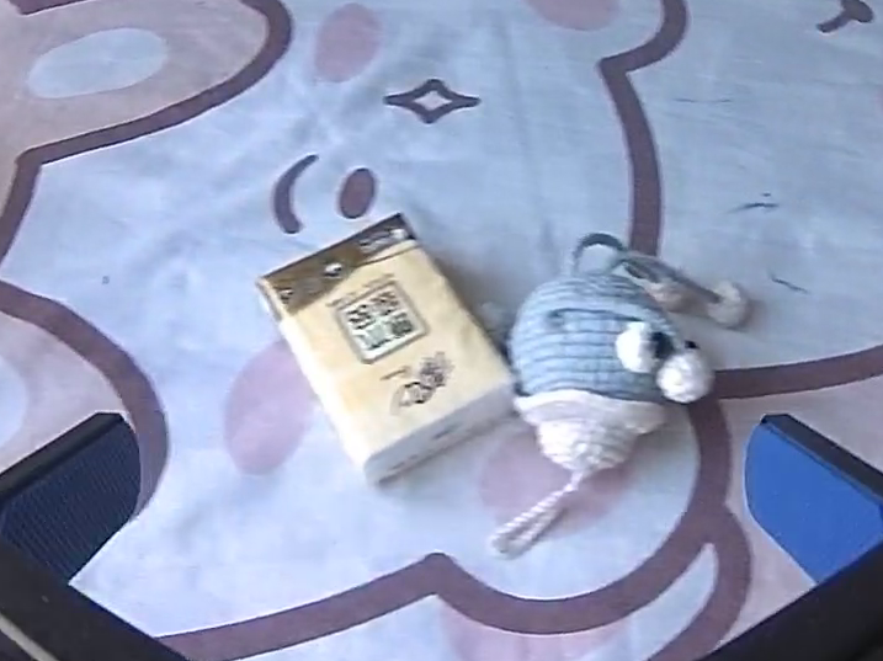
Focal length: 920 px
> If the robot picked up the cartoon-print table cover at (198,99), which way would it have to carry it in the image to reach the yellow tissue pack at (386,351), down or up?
Down
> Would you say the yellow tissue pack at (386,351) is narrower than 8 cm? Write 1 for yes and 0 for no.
1
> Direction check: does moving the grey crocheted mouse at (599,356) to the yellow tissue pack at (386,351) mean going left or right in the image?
Left
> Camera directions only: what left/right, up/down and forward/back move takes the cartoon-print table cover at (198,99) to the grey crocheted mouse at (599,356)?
Right 14.8 cm, down 8.9 cm, back 11.9 cm
